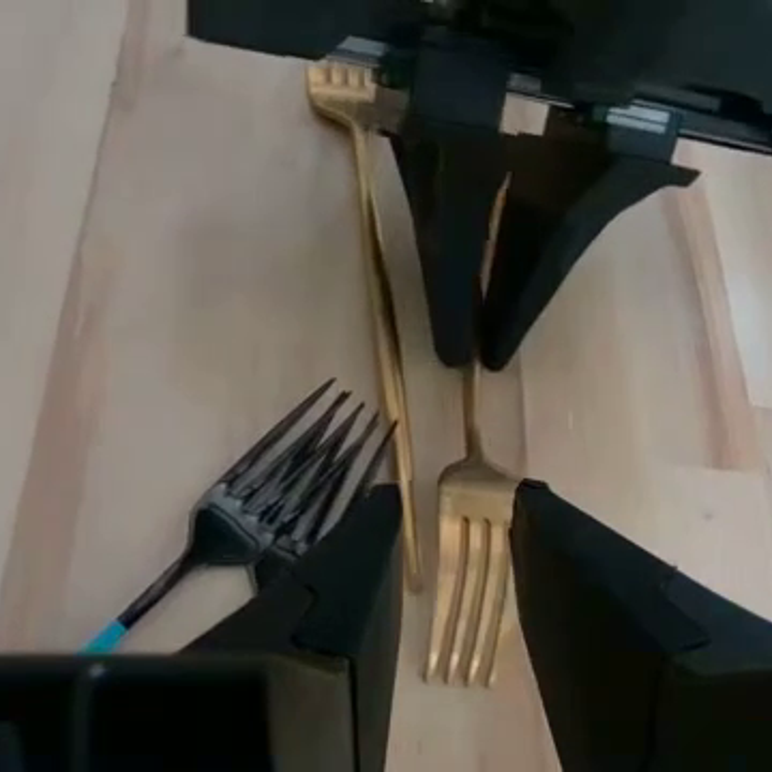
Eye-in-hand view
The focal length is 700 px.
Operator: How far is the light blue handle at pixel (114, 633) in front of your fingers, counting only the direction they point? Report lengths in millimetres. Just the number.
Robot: 33
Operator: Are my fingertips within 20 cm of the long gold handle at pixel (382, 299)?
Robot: yes
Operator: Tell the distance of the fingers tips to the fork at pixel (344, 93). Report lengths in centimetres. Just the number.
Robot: 18.7
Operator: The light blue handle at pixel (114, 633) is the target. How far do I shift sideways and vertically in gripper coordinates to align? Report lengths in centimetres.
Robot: 7.6 to the left, 5.2 down
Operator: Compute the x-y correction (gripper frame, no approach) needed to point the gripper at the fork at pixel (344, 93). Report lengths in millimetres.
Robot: 31 to the left, 68 up
